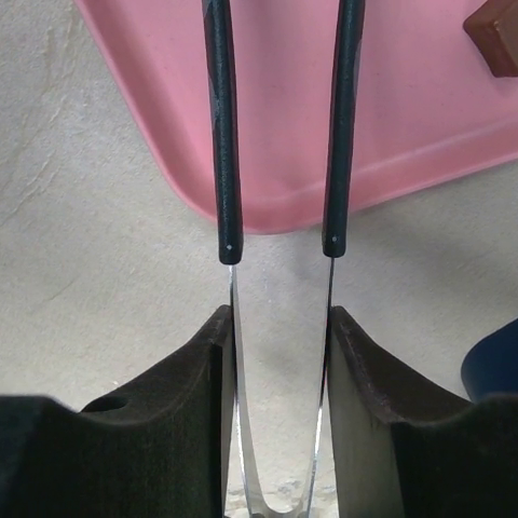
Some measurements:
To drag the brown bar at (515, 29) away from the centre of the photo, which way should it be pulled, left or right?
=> Right.
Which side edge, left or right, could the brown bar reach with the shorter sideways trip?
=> Right.
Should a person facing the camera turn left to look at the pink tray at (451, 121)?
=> Yes.
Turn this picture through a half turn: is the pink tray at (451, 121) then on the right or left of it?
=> Left.
